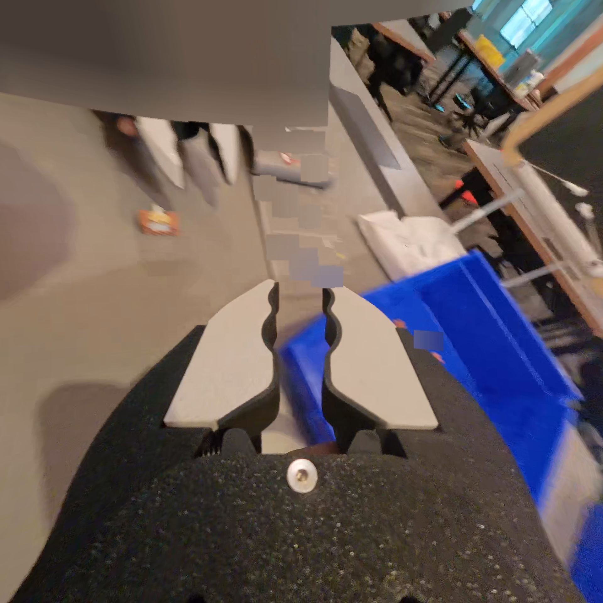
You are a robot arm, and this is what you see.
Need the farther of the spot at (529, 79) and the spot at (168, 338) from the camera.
The spot at (529, 79).
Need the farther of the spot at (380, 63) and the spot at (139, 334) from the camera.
The spot at (380, 63).
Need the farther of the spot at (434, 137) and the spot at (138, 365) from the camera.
The spot at (434, 137).
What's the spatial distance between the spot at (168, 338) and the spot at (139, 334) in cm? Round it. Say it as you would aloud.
Two centimetres.
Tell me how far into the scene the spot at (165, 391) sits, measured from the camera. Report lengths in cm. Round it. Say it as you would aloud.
Seven centimetres.
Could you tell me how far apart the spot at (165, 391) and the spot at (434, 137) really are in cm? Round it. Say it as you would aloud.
Four hundred forty-eight centimetres.
